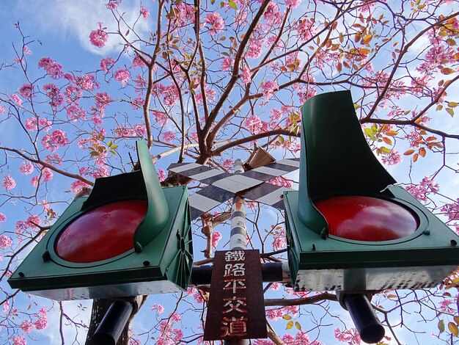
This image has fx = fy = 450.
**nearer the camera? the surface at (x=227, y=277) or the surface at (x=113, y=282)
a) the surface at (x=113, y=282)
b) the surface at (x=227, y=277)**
a)

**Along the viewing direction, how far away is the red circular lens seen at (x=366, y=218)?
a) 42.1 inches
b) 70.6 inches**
a)

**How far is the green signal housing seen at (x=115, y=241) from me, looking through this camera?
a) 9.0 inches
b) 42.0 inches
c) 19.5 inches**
b)

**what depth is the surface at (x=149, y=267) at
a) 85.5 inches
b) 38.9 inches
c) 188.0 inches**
b)

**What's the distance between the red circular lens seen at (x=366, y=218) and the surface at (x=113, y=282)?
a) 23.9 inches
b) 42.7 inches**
a)

